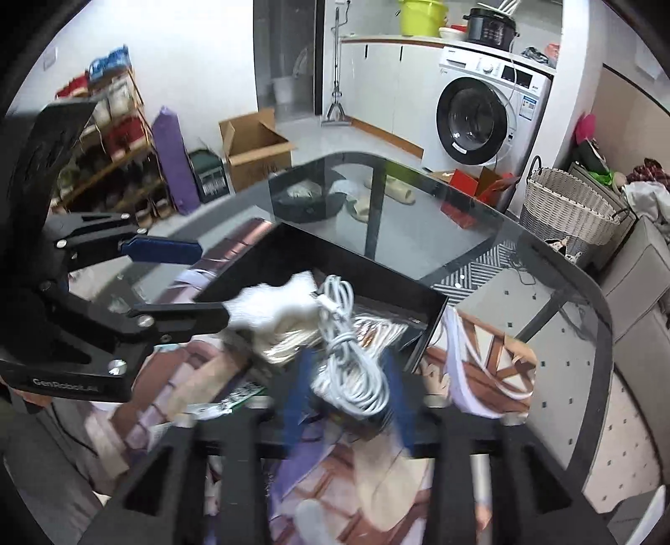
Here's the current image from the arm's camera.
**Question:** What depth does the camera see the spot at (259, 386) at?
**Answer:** 209 millimetres

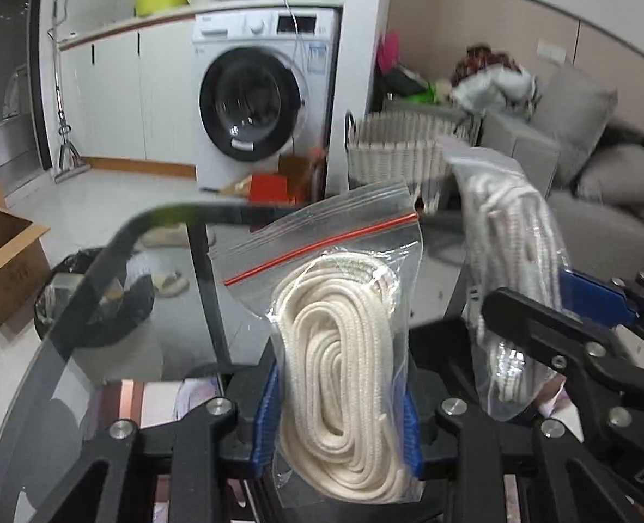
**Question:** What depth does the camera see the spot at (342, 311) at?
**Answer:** 97 millimetres

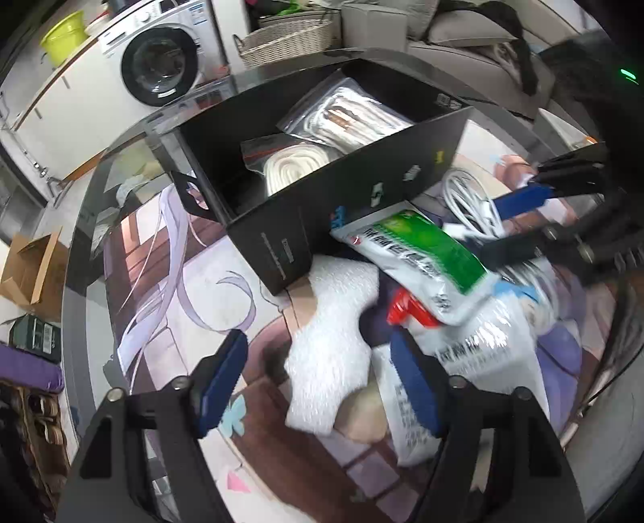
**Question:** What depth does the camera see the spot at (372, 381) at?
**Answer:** 123 millimetres

